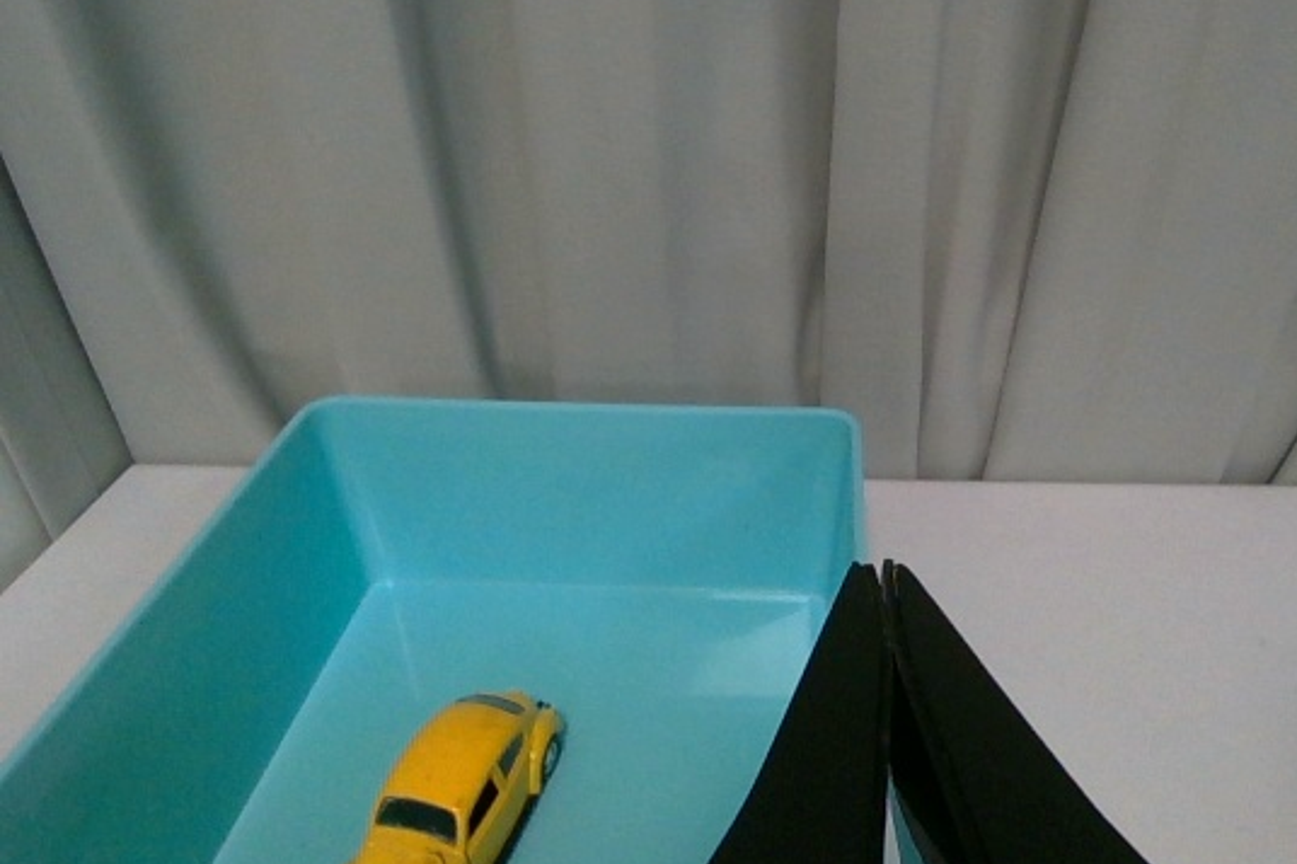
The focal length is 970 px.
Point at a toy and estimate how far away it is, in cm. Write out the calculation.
Pixel: (453, 799)
Endpoints: (383, 791), (499, 854)
Apparent size = sqrt((499 - 383)^2 + (854 - 791)^2) = 132 px
Real size ≈ 4.6 cm
Depth = focal length * real size / apparent size = 970 * 4.6 / 132 = 33.8 cm
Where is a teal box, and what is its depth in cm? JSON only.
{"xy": [294, 654], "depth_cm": 40.3}
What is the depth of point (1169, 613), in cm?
46.8
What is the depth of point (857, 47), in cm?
38.8
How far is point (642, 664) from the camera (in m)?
0.43
